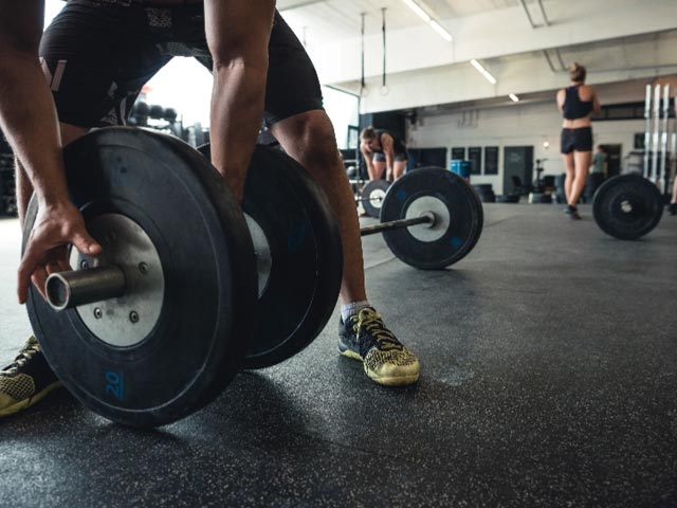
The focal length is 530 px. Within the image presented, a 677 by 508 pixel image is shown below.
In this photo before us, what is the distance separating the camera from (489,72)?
9.05m

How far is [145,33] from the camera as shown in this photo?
2.62 feet

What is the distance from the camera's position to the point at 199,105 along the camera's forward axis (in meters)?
6.44

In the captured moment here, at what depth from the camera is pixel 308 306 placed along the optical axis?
790mm

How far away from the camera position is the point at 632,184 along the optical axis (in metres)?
2.66

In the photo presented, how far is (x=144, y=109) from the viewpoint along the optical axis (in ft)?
18.5

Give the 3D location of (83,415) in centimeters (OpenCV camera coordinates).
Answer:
(-35, 22, 72)

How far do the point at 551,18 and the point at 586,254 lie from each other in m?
5.39

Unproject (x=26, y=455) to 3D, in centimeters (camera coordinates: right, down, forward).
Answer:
(-36, 23, 61)

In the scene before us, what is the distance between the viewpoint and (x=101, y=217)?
0.61 metres

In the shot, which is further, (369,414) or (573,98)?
(573,98)

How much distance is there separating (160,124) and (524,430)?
680cm

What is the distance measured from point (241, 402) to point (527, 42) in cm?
709

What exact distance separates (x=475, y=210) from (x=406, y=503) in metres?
1.36

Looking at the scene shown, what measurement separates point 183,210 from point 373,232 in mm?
951

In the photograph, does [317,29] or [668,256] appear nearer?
[668,256]

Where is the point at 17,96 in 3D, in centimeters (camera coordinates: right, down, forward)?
(-38, -19, 63)

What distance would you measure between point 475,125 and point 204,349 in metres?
13.2

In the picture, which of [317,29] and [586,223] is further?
[317,29]

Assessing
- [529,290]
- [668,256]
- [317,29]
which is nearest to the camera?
[529,290]

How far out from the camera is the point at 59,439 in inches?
25.5

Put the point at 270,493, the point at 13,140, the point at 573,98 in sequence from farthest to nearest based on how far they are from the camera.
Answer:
the point at 573,98 > the point at 13,140 > the point at 270,493

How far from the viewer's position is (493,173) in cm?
1282
